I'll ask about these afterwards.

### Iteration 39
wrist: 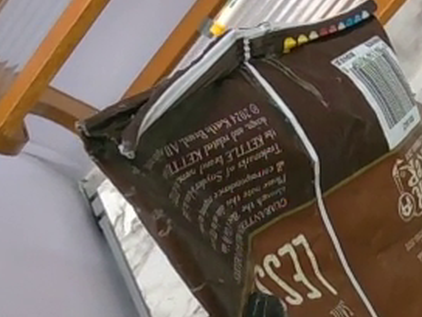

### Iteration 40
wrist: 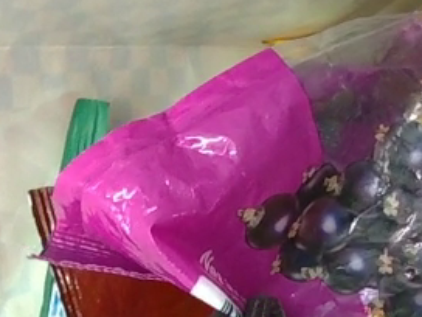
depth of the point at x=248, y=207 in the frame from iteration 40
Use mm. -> Looks like 133 mm.
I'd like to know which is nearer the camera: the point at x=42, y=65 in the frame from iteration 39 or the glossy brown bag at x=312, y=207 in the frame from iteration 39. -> Closer: the glossy brown bag at x=312, y=207 in the frame from iteration 39
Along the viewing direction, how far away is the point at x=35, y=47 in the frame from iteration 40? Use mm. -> It's about 230 mm away.
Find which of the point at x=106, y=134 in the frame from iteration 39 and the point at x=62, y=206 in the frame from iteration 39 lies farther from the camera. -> The point at x=62, y=206 in the frame from iteration 39 is deeper.
